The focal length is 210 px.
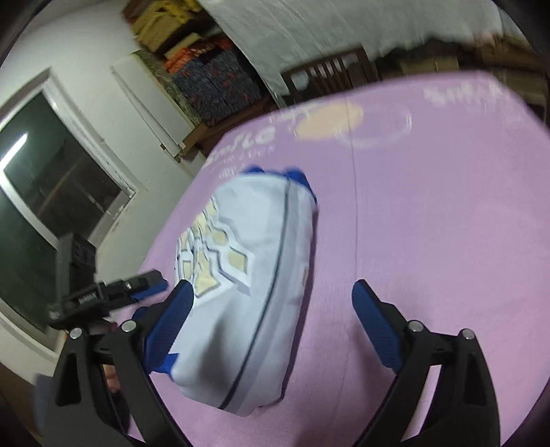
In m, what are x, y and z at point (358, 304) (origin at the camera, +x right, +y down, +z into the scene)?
(0.045, 0.041, 0.098)

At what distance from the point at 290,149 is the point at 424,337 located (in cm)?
37.3

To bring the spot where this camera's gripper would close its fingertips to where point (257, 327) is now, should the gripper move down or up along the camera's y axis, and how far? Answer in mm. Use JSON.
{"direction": "down", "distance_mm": 33}

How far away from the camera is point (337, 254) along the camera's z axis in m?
0.195

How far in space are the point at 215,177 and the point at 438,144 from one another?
44.3 cm

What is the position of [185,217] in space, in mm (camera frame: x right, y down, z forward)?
(-182, -18, 416)

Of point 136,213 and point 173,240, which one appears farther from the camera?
point 136,213

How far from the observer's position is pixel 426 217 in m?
0.165

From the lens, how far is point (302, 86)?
817 mm

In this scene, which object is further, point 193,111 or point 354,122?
point 193,111

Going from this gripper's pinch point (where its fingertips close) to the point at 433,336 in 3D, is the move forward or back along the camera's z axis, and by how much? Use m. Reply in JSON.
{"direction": "back", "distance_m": 0.074}

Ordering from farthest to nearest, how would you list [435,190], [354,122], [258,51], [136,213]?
[136,213], [258,51], [354,122], [435,190]

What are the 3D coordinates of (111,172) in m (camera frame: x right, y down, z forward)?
(-0.947, -0.316, 0.946)

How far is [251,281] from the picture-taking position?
14.7 cm

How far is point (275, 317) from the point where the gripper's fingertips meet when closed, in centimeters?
3.1

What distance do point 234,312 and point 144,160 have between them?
49.51 inches

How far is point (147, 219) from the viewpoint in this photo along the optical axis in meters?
1.077

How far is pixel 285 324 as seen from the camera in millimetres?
143

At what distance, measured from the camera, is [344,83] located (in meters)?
0.718

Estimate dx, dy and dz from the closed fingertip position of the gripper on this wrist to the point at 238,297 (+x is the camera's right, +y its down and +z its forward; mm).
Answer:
(-25, 14, 13)

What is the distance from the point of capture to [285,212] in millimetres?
175

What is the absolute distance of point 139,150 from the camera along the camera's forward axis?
101.6cm

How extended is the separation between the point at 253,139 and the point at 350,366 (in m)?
0.500

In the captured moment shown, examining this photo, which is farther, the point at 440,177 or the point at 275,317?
the point at 440,177

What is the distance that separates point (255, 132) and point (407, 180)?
423 mm

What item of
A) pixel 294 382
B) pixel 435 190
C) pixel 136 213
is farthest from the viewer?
pixel 136 213
